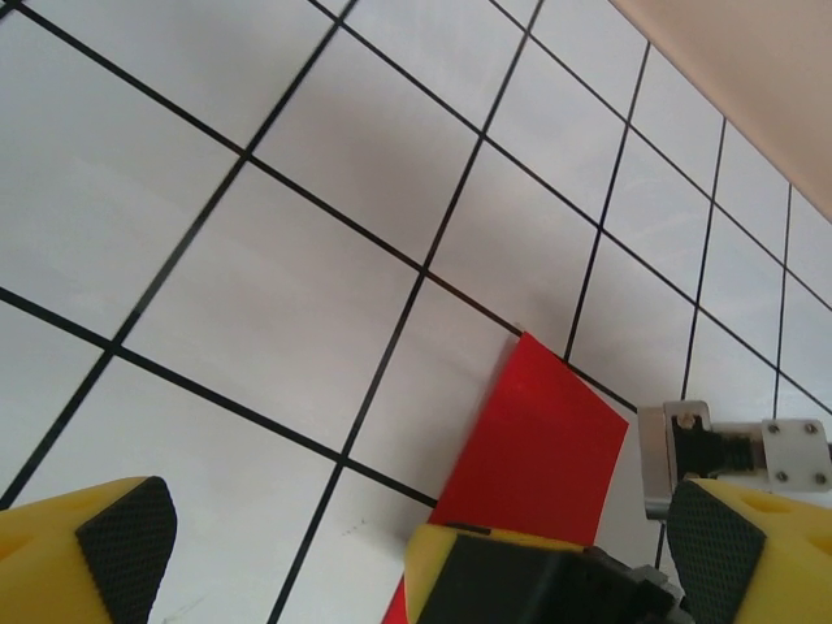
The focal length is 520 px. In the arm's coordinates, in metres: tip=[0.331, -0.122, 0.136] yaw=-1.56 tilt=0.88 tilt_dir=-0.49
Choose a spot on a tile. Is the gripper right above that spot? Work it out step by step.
Tile: at (278, 308)
Going straight down, the gripper lands at: (255, 479)
Offset right in the picture ≈ 0.005 m
Offset up in the picture ≈ 0.071 m
Picture right, in the arm's axes = (cos(yaw), sin(yaw)) = (cos(-1.56), sin(-1.56)) = (0.011, -1.000)
Picture up, in the arm's axes = (-sin(yaw), cos(yaw)) = (1.000, 0.011)
Move = offset right × picture right + offset up × picture up = 0.005 × (0.011, -1.000) + 0.071 × (1.000, 0.011) = (0.071, -0.004) m
Target = tip + move = (0.331, -0.122) + (0.071, -0.004) = (0.402, -0.126) m
Distance to move = √(0.071² + (-0.004)²) = 0.071 m
Lined up (within 0.02 m)? 0.071 ≥ 0.02, so no
